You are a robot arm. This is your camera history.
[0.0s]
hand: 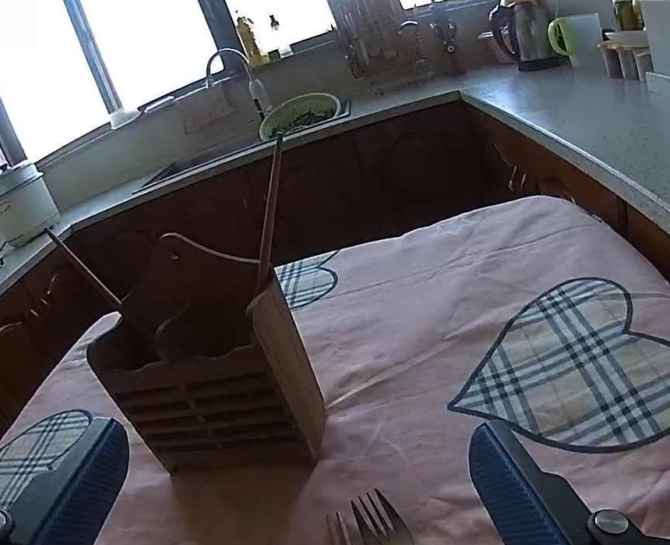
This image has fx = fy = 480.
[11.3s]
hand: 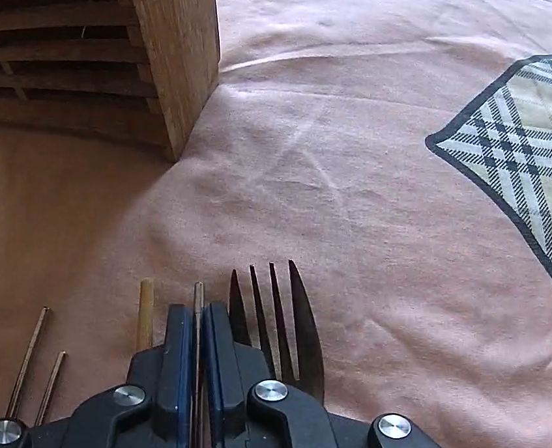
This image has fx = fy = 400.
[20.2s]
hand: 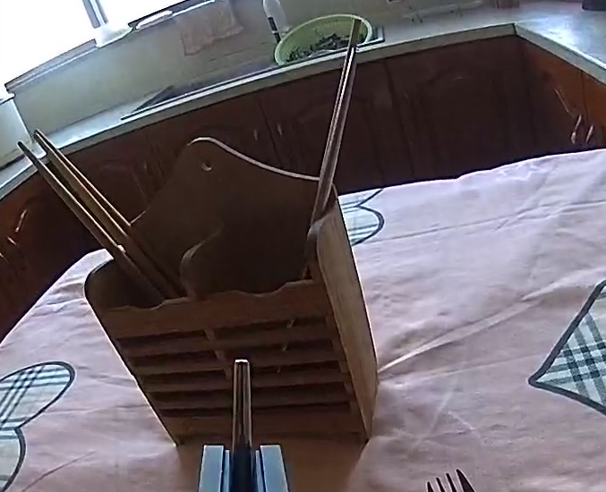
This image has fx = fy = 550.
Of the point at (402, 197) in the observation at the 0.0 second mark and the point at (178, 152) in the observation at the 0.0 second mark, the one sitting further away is the point at (178, 152) in the observation at the 0.0 second mark.
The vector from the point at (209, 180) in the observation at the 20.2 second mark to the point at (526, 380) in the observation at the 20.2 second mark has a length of 0.22 m.
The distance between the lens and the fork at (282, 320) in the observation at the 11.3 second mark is 0.12 m.
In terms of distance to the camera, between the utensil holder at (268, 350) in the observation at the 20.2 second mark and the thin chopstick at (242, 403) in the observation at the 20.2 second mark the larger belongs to the utensil holder.
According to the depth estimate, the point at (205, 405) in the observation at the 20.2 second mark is 0.32 m from the camera.
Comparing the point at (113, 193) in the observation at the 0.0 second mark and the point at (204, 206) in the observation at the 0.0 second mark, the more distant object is the point at (113, 193) in the observation at the 0.0 second mark.
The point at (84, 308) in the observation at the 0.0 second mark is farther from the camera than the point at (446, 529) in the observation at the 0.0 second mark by 1.24 m.
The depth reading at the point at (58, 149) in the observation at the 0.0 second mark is 1.99 m.
